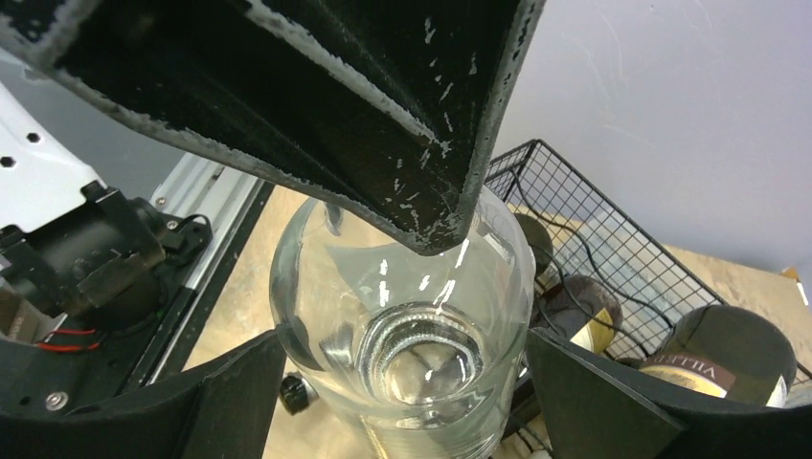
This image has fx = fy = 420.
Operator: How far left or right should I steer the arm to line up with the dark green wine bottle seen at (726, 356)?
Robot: right by 7.8 inches
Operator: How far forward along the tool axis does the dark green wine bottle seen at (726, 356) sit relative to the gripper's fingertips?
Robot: 2.1 inches
